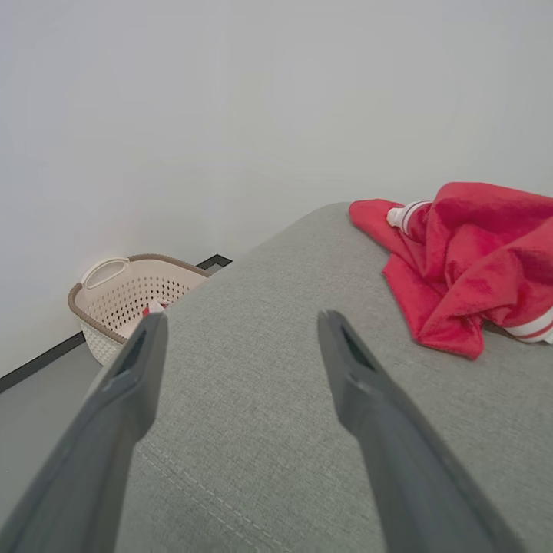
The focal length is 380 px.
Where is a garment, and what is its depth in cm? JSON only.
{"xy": [496, 250], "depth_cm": 27.5}
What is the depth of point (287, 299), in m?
0.340
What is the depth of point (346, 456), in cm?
22.4
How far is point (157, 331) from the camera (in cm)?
9.5
